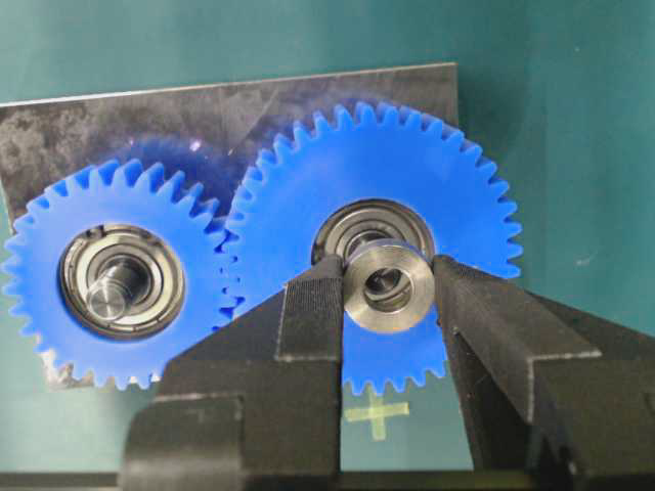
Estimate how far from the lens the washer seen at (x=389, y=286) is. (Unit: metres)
0.168 m
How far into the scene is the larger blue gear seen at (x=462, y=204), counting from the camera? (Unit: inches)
7.4 in
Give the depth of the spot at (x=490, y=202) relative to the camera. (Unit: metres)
0.187 m
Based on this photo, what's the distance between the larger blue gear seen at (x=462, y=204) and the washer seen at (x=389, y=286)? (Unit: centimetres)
3.7 cm
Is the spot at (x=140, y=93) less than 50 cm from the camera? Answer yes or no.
Yes
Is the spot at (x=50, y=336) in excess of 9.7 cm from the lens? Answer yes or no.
Yes
